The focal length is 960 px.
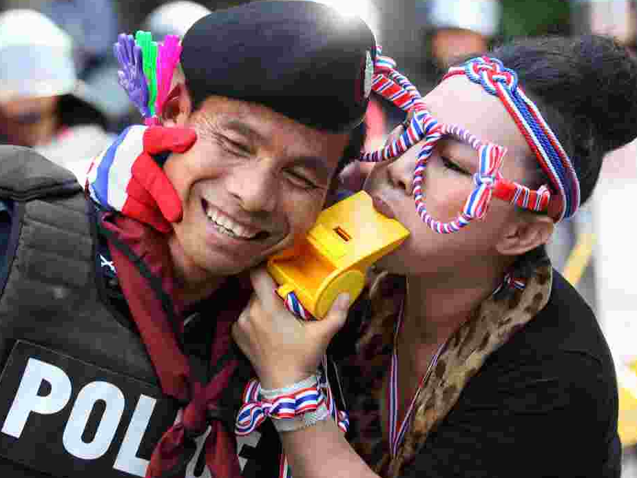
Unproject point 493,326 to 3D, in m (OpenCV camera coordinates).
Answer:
(0.45, 0.22, 2.45)

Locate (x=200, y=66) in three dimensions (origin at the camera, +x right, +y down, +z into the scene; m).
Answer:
(-0.25, -0.36, 2.01)

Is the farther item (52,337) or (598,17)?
(598,17)

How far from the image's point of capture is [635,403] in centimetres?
316

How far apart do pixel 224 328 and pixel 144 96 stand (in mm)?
567

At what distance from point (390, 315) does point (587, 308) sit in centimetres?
54

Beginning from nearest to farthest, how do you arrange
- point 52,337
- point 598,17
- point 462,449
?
point 52,337, point 462,449, point 598,17

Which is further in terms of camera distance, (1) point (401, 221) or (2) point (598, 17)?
(2) point (598, 17)

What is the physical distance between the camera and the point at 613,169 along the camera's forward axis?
5.59m

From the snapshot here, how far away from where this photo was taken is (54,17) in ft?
18.7

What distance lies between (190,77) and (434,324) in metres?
1.02

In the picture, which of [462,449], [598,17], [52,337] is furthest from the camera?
[598,17]

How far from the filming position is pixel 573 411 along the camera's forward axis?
234 cm

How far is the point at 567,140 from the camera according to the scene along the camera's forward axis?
2.35 meters

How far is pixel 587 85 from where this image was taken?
7.84ft

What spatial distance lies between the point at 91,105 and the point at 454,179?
291 centimetres

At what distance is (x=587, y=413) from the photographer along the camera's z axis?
2355 millimetres

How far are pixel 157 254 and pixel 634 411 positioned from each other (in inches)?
72.0

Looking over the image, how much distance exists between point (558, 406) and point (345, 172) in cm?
78

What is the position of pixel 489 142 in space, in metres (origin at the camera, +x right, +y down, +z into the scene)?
(0.41, -0.23, 2.30)

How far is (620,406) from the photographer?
3.15m

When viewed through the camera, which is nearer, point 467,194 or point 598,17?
point 467,194

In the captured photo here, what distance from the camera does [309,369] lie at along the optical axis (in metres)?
2.19
